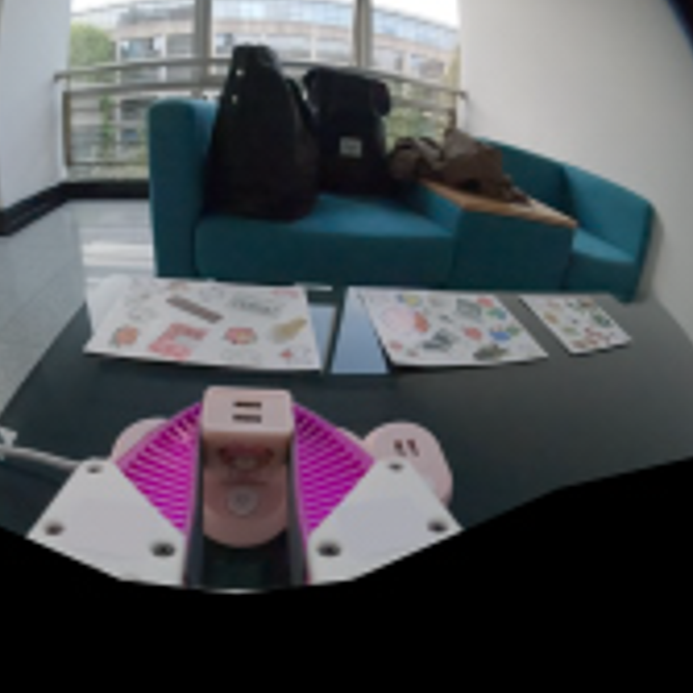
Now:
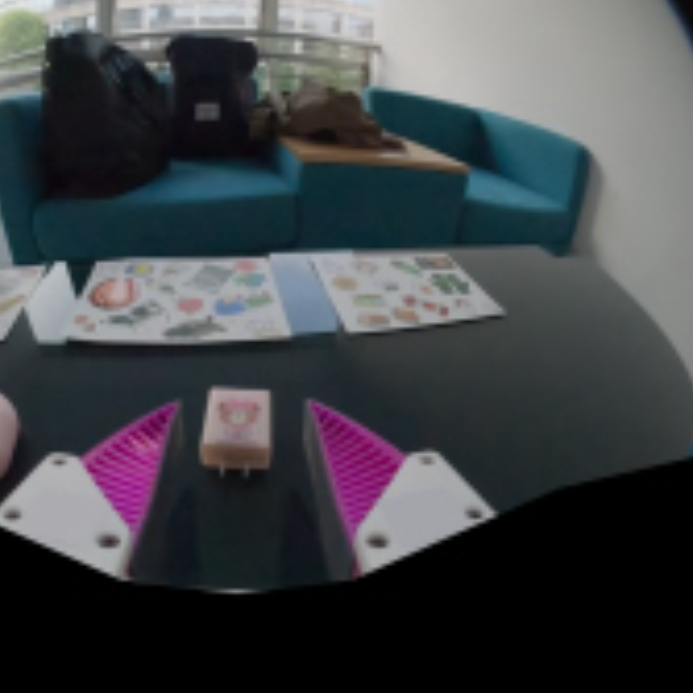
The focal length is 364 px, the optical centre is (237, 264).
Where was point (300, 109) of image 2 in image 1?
[454, 158]
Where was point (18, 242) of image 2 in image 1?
[171, 257]
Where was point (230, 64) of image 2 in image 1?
[368, 101]
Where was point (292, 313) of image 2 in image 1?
[537, 339]
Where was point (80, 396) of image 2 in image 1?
[450, 417]
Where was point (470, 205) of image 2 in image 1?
[574, 256]
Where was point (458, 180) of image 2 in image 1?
[568, 233]
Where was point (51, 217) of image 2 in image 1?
[221, 235]
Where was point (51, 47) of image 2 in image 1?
[243, 56]
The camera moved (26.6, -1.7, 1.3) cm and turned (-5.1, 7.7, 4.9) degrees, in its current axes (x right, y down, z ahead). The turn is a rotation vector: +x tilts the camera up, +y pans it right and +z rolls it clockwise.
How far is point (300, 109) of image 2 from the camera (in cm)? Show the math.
Match in image 1: (454, 158)
Lens distortion: too large to triangulate
Estimated depth: about 80.7 cm
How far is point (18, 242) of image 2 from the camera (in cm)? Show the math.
Match in image 1: (171, 257)
Lens distortion: too large to triangulate
Estimated depth: about 74.8 cm
